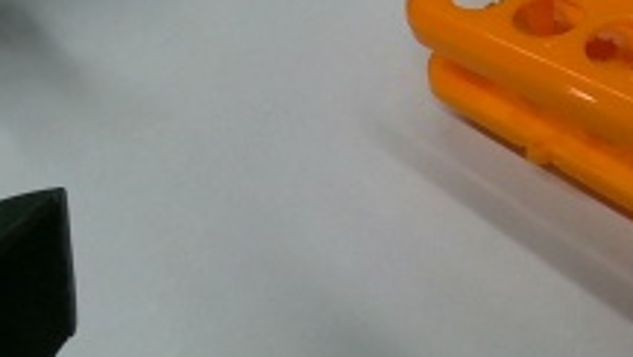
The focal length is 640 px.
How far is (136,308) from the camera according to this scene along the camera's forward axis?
0.692 feet

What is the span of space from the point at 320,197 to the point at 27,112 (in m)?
0.165

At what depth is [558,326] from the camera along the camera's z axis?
6.54 inches

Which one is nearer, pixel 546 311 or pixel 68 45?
pixel 546 311

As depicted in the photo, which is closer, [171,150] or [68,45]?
[171,150]

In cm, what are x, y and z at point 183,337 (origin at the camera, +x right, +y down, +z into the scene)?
(-4.1, 4.9, 19.9)

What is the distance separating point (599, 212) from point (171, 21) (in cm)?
21.6

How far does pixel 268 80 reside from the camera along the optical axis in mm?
260

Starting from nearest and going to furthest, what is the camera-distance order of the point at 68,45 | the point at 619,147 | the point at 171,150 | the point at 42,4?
the point at 619,147
the point at 171,150
the point at 68,45
the point at 42,4

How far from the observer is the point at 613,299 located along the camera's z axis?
0.166 m

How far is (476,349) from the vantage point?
0.169m

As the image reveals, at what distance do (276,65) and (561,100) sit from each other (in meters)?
0.135

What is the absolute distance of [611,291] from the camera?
0.167 metres

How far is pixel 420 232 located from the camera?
195mm

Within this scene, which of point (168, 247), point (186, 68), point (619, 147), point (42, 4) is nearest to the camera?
point (619, 147)

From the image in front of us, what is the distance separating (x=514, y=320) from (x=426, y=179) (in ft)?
0.180

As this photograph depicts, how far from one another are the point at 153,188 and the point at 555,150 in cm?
14.5

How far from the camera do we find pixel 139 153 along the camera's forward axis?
25.7 centimetres

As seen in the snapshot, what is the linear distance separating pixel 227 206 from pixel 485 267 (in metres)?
0.092

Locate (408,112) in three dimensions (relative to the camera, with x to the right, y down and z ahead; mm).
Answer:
(33, -24, 227)

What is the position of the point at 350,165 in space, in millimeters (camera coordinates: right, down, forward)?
(12, -5, 220)

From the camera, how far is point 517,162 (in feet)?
0.657

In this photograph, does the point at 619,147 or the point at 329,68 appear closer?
the point at 619,147
